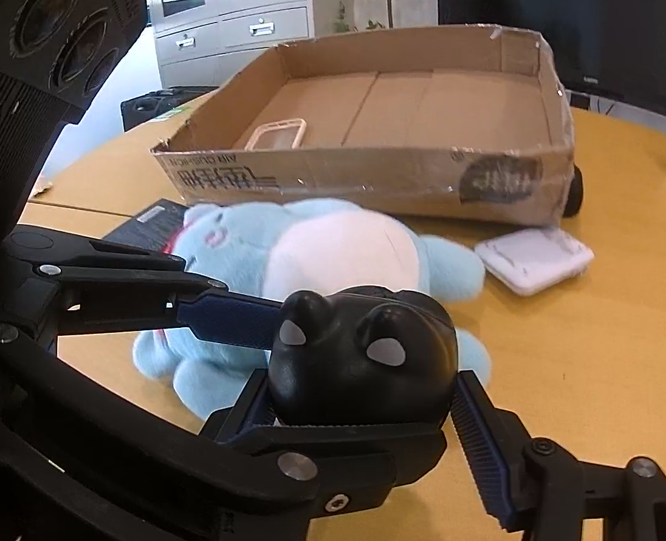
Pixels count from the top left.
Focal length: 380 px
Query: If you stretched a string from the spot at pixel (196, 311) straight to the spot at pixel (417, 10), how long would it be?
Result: 1.552 metres
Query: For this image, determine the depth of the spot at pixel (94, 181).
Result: 0.551 metres
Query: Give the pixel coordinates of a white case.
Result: (532, 260)
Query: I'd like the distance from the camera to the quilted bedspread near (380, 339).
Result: I can't see the quilted bedspread here.
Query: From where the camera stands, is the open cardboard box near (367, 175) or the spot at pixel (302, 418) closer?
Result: the spot at pixel (302, 418)
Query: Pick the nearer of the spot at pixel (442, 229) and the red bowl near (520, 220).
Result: I can't find the red bowl in this picture.
